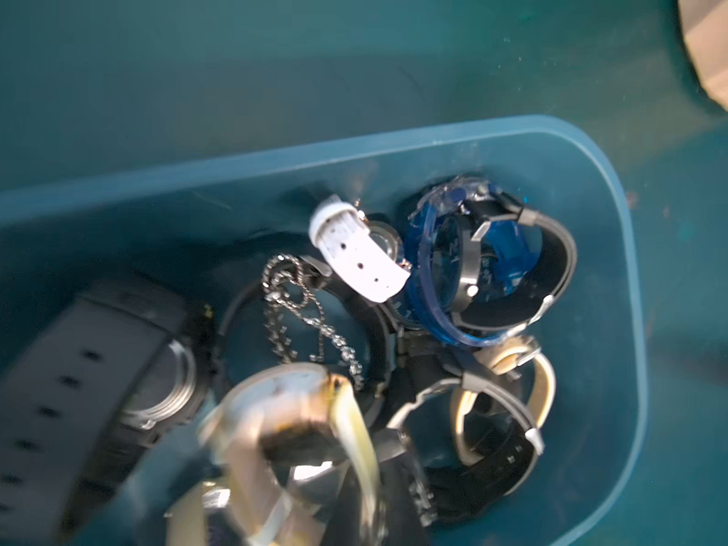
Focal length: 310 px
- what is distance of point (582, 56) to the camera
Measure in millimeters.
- Roughly 195 mm.
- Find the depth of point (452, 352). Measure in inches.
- I'd estimate 5.4 in.
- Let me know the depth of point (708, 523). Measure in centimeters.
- It's about 26.4 cm away.
